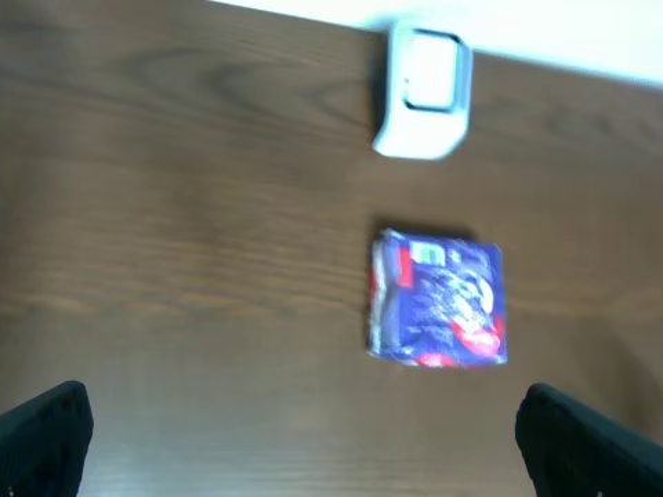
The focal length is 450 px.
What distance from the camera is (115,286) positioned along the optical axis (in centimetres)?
39.7

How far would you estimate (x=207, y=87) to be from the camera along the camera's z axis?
46.9 cm

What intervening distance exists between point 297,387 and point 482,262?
223 mm

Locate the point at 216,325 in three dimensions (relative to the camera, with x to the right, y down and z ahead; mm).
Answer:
(-110, 73, 419)

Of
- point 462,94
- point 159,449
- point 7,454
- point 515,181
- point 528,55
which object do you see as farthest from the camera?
point 528,55

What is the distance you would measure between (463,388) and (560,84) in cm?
44.1

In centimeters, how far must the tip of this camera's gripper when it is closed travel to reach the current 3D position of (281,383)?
34.9

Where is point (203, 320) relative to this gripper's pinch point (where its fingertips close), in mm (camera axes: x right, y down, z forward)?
(-114, 35, 322)

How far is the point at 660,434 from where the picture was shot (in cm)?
55.9

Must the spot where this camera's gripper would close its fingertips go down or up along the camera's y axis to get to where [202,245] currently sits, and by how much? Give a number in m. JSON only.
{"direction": "up", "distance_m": 0.037}

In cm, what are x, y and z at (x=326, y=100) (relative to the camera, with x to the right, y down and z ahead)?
(-0.6, -16.9, 51.3)

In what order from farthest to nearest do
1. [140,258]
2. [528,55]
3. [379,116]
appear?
[528,55] > [379,116] > [140,258]

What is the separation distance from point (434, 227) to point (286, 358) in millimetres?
225

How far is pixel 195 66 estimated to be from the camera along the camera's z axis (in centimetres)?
46.9

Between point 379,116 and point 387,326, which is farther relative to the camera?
point 379,116

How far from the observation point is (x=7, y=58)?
16.06 inches

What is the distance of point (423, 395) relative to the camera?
0.472 meters

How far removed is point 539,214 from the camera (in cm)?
57.5

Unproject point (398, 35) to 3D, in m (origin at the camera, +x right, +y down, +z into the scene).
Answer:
(0.067, -0.216, 0.458)

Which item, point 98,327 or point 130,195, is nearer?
point 98,327

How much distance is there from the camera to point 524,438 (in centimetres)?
9.6

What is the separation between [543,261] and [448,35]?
0.287 meters

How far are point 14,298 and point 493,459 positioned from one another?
0.492m

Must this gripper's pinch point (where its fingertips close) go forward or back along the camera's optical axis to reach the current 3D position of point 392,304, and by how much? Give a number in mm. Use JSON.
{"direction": "forward", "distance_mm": 333}

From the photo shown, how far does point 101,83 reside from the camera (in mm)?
432

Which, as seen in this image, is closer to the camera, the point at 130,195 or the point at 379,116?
the point at 130,195

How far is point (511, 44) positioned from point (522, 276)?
0.993 feet
